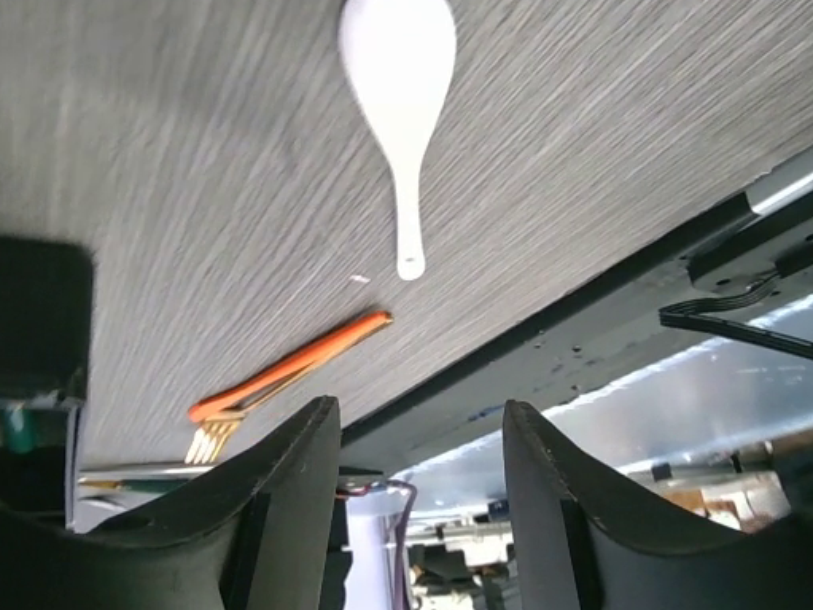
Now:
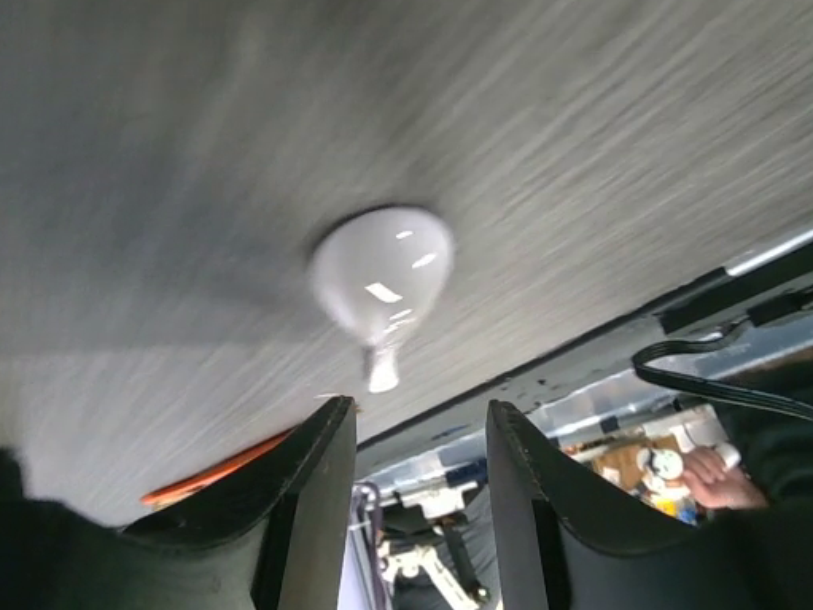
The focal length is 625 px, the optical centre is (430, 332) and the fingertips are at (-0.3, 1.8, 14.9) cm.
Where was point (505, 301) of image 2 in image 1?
[519, 170]
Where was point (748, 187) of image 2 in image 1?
[741, 46]
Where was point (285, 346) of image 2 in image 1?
[322, 165]
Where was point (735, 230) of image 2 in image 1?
[742, 123]
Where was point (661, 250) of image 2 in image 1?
[667, 133]
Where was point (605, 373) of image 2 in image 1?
[643, 354]
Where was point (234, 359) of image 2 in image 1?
[276, 172]
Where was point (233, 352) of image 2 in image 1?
[274, 161]
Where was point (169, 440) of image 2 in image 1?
[216, 304]
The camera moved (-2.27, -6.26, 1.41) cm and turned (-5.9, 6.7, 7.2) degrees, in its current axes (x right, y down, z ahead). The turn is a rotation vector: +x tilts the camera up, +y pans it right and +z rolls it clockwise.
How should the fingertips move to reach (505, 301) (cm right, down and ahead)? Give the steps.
Same point in image 1: (519, 170)
Lens distortion: small
With the camera's turn undone = (519, 170) rotated by (5.9, -6.7, -7.2) degrees = (422, 95)
Parallax in y = 95 − 301 = -206 px
Pixels from centre = 95 − 332 = -237 px
Depth = (focal length × move down − pixels from centre × move ahead) / parallax = (625 × (-6.26) − (-237) × 1.41) / (-206) = (-3912.5 − (-334.17)) / (-206) = -3578.33 / (-206) = 17.4 cm
Right of the camera = (x − centre x) × depth / focal length = (505 − 430) × 17.4 / 625 = 2.1 cm
Down from the camera = (y − centre y) × depth / focal length = (301 − 332) × 17.4 / 625 = -0.9 cm
From the fingertips = (right, down, depth) − fingertips = (2.1, -0.9, 17.4) − (-0.3, 1.8, 14.9) = (2.4, -2.7, 2.5) cm
Between the fingers? no
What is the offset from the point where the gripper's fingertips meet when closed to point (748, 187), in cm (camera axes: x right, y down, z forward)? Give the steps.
Same point in image 1: (741, 46)
Lens distortion: small
With the camera's turn undone = (741, 46) rotated by (5.9, -6.7, -7.2) degrees = (627, -53)
Parallax in y = -53 − 187 = -240 px
Pixels from centre = -53 − 332 = -385 px
Depth = (focal length × move down − pixels from centre × move ahead) / parallax = (625 × (-6.26) − (-385) × 1.41) / (-240) = (-3912.5 − (-542.85)) / (-240) = -3369.65 / (-240) = 14.0 cm
Right of the camera = (x − centre x) × depth / focal length = (748 − 430) × 14.0 / 625 = 7.1 cm
Down from the camera = (y − centre y) × depth / focal length = (187 − 332) × 14.0 / 625 = -3.2 cm
From the fingertips = (right, down, depth) − fingertips = (7.1, -3.2, 14.0) − (-0.3, 1.8, 14.9) = (7.4, -5.0, -0.9) cm
Between the fingers? no
